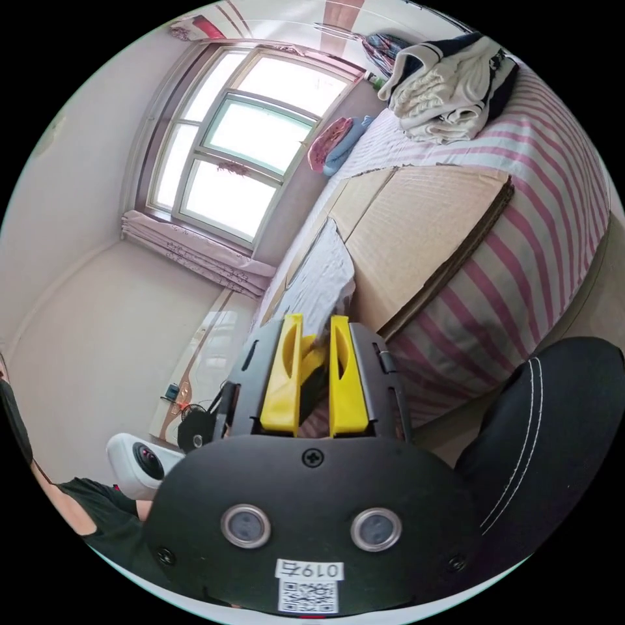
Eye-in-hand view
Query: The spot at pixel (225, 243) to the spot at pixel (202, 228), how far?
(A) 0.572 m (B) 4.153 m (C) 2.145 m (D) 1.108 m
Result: (A)
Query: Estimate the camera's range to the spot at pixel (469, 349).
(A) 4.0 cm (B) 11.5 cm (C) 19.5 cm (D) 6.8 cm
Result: (C)
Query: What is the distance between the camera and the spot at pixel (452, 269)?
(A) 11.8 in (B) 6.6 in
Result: (B)
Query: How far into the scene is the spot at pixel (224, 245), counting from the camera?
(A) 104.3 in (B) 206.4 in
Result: (A)
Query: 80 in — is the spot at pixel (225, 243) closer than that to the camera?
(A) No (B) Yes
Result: (A)
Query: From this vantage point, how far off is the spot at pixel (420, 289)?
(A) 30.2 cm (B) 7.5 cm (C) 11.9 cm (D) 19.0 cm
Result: (D)
